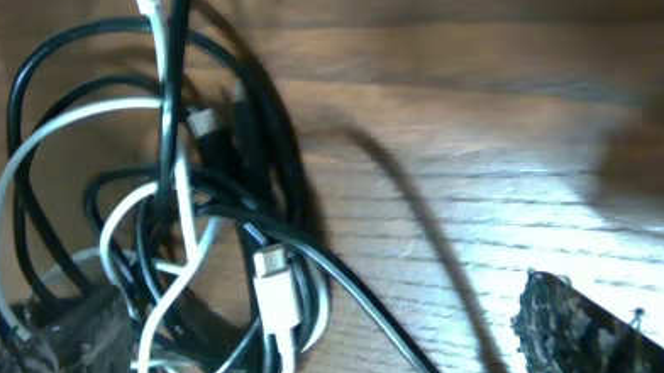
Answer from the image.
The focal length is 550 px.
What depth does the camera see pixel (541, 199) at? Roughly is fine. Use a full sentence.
The depth of pixel (541, 199) is 5 in.

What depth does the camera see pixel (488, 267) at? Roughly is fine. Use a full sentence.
The depth of pixel (488, 267) is 5 in.

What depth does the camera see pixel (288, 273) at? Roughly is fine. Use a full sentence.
The depth of pixel (288, 273) is 6 in.

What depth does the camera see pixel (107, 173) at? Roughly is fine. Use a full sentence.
The depth of pixel (107, 173) is 8 in.

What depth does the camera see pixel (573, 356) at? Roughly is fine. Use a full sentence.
The depth of pixel (573, 356) is 3 in.

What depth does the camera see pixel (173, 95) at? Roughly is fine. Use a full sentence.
The depth of pixel (173, 95) is 6 in.

